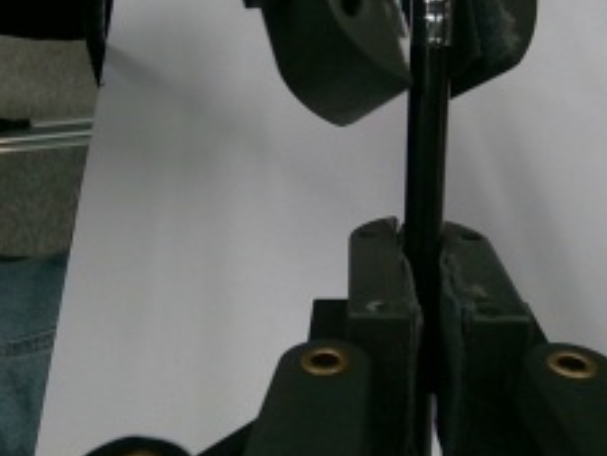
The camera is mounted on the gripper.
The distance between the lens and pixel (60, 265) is 14.8 in.
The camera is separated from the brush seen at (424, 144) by 3.3 in.
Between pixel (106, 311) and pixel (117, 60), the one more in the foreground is pixel (106, 311).
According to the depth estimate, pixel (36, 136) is 48.9 in from the camera.
